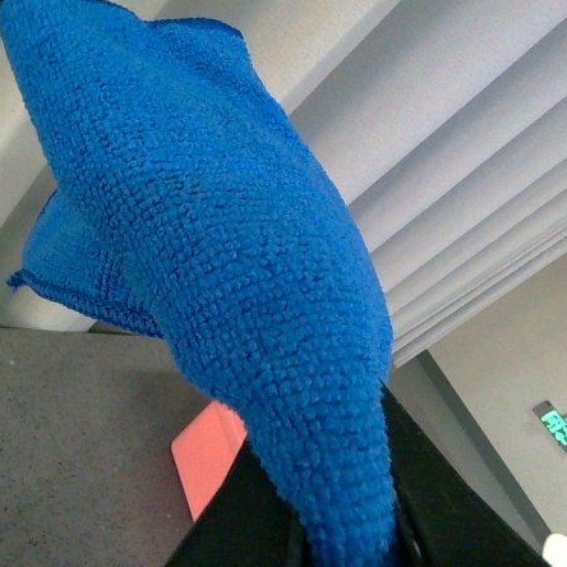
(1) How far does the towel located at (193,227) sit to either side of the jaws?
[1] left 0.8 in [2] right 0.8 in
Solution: [1]
